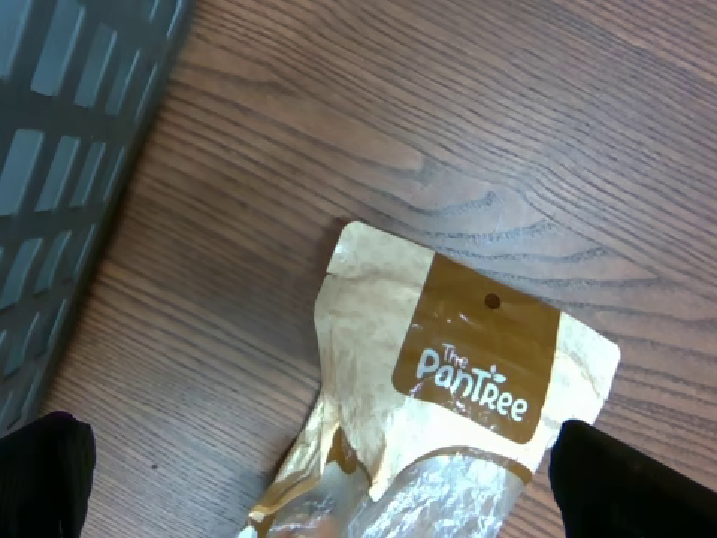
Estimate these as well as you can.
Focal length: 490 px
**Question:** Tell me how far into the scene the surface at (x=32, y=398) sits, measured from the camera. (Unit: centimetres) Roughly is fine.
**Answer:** 22cm

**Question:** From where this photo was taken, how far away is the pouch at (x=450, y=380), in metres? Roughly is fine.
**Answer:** 0.21m

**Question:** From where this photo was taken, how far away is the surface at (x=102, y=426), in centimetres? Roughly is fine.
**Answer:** 26cm

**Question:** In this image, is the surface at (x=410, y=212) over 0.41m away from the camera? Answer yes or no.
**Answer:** No

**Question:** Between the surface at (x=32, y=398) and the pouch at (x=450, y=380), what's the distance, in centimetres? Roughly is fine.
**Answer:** 19cm

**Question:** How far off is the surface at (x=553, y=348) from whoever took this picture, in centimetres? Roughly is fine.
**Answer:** 23cm

